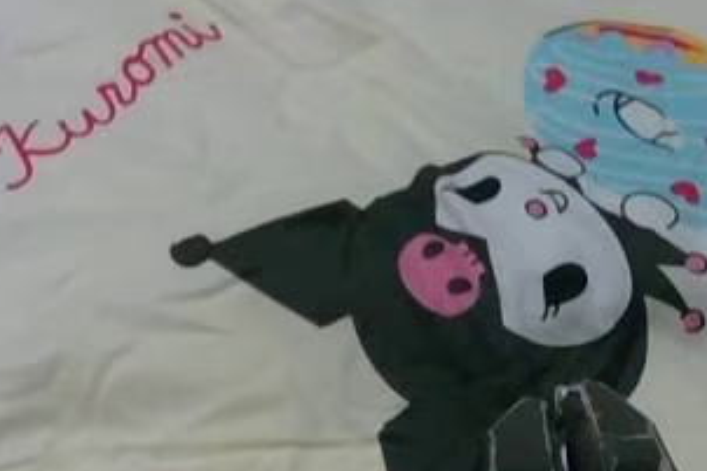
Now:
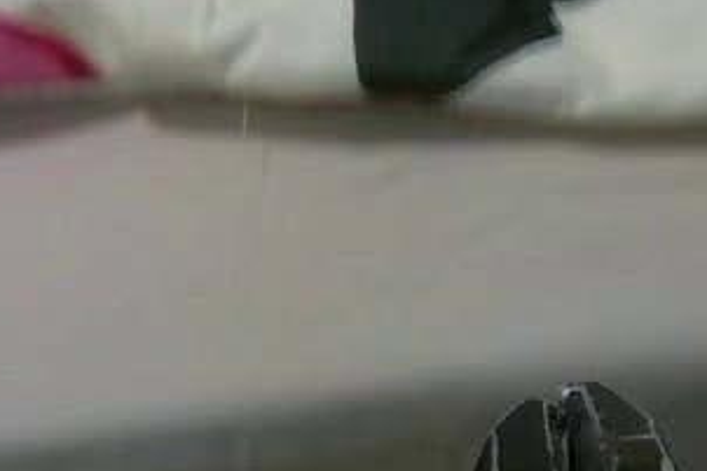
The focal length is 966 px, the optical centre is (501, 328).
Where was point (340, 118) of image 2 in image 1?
out of view
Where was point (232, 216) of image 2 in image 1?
out of view
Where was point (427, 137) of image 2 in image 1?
out of view
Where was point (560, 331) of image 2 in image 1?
out of view
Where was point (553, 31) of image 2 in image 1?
out of view
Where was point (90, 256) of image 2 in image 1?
out of view
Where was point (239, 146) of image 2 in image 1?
out of view
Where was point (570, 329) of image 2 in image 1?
out of view
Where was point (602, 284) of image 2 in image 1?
out of view
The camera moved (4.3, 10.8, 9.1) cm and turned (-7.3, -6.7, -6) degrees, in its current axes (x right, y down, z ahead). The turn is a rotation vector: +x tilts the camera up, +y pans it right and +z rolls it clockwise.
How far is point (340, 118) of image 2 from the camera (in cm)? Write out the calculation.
Same point in image 1: out of view, so can't triangulate
Depth by eye: about 32.0 cm
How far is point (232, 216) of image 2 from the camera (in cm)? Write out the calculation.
Same point in image 1: out of view, so can't triangulate
Depth by eye: about 31.6 cm
